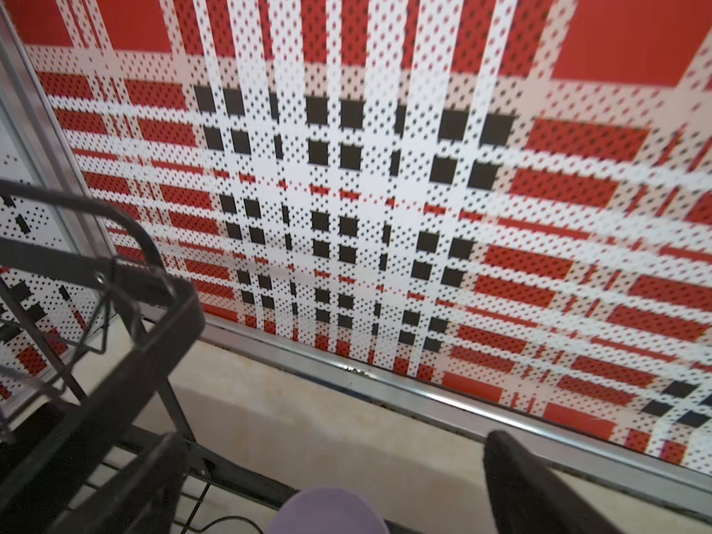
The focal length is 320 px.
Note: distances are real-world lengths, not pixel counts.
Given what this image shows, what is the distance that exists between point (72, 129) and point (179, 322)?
0.390m

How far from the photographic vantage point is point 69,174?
36.7 cm

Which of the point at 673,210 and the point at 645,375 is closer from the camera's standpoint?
the point at 673,210

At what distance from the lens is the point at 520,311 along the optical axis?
0.332 meters

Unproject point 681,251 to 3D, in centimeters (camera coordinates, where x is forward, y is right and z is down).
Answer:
(26.0, 24.3, -1.1)

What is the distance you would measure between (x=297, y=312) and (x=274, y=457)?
0.554 feet

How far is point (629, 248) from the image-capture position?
0.269 metres

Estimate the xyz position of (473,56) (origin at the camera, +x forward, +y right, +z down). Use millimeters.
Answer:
(221, 78, -132)

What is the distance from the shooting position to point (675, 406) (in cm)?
34.5

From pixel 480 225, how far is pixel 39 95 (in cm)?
47.6

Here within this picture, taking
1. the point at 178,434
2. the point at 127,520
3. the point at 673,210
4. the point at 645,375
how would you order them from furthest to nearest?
the point at 645,375 > the point at 673,210 > the point at 178,434 > the point at 127,520

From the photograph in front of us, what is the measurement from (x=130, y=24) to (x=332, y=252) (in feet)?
0.871

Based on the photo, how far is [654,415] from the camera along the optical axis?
36.0 cm

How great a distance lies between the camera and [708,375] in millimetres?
314

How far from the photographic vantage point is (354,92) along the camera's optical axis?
25.3 cm

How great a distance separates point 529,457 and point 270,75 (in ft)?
0.937

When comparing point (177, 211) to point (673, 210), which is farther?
point (177, 211)

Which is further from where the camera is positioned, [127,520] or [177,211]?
[177,211]

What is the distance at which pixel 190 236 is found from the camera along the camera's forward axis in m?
0.397

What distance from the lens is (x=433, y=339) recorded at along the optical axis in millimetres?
390

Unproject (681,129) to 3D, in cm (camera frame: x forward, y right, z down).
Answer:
(21.7, 20.3, -8.1)

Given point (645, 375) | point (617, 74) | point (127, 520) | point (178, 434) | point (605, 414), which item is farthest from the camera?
point (605, 414)

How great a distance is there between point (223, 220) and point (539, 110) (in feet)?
1.042
